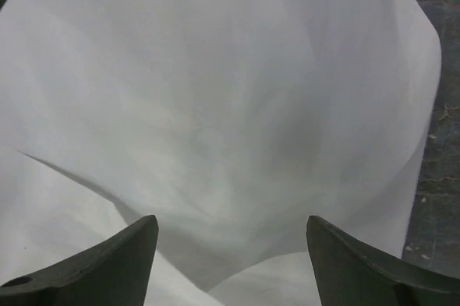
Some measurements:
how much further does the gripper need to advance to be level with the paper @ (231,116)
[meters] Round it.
0.10

